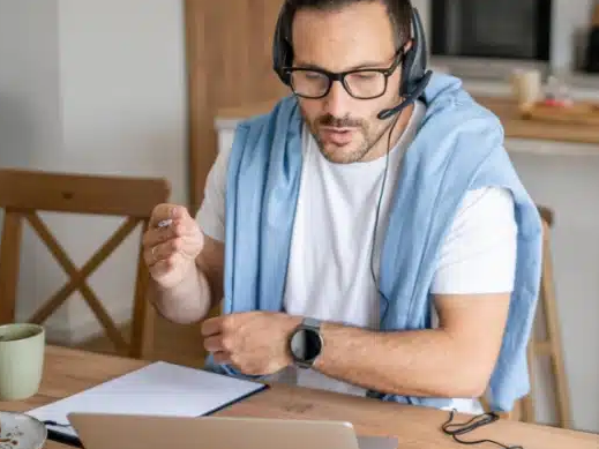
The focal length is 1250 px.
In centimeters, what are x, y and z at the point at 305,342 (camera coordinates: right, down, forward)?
(1, 15, 155)

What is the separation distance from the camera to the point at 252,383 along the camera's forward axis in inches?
62.9

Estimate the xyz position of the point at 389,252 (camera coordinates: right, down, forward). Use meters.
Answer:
(0.12, 0.04, 1.70)

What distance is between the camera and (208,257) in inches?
74.4

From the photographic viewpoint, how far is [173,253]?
5.22ft

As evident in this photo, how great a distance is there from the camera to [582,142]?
9.21 feet

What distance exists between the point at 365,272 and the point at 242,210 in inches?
7.8

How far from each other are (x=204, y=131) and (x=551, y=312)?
2054 mm

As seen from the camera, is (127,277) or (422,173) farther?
(127,277)

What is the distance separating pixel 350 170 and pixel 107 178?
550 mm

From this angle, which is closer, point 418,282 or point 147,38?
point 418,282

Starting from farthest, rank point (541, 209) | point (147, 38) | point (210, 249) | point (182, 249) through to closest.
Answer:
point (147, 38) > point (541, 209) > point (210, 249) > point (182, 249)

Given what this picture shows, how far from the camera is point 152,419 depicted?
1.09 meters

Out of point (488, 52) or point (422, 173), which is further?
point (488, 52)

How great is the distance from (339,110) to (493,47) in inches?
135

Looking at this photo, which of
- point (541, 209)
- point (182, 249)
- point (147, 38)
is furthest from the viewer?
point (147, 38)

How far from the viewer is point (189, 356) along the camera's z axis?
12.7ft

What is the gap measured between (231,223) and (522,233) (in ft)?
1.35

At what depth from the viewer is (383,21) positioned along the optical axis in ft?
5.40

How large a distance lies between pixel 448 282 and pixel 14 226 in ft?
2.98

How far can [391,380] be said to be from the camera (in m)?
1.56

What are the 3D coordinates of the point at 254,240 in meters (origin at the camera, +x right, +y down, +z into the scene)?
(-0.06, 0.02, 1.79)

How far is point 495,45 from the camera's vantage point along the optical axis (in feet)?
16.3
